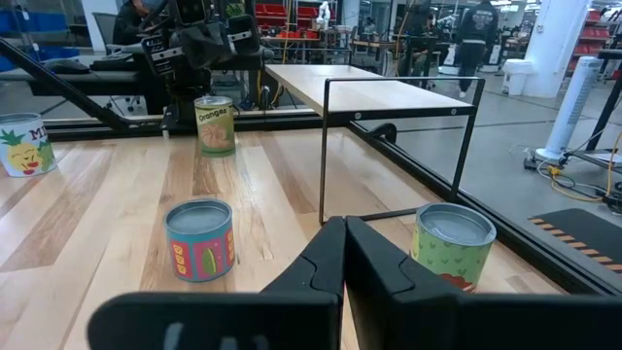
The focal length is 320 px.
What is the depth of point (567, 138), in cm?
292.3
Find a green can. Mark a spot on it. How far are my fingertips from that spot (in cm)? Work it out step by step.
Where the fingertips would meet: at (345, 228), depth ≈ 10.9 cm
Green can: at (454, 236), depth ≈ 26.8 cm
Forward = object depth - fingertip depth = 26.8 - 10.9 = 15.9 cm
Right of the fingertips ≈ 10.9 cm
Down from the fingertips ≈ 3.4 cm
Distance = √(forward² + right² + down²) = √(15.9² + 10.9² + 3.4²) = 19.6 cm
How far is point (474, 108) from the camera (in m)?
0.390
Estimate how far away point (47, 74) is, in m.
0.574
